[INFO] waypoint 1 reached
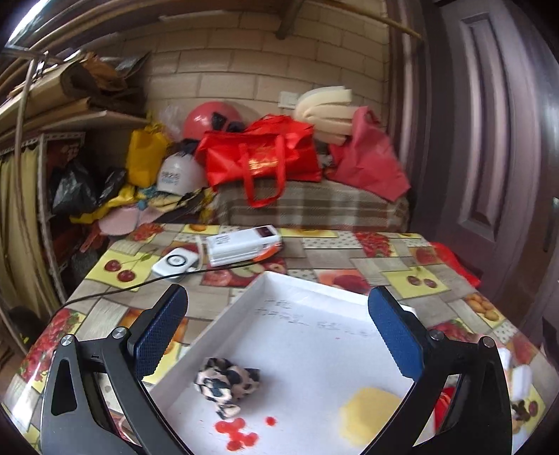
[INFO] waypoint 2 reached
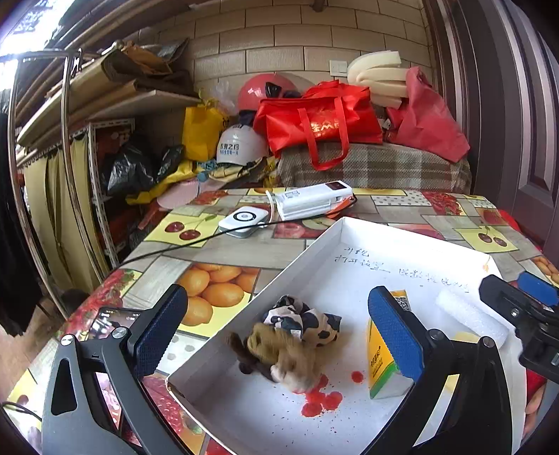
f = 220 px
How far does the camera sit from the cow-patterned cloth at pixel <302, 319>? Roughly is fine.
around 6 in
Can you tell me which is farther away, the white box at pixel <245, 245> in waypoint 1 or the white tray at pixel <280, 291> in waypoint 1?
the white box
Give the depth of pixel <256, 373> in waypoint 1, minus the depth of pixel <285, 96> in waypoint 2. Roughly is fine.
-20 in
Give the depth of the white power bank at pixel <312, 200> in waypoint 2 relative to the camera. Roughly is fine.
around 16 in
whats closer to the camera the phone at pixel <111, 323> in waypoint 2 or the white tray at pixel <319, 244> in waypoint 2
the phone
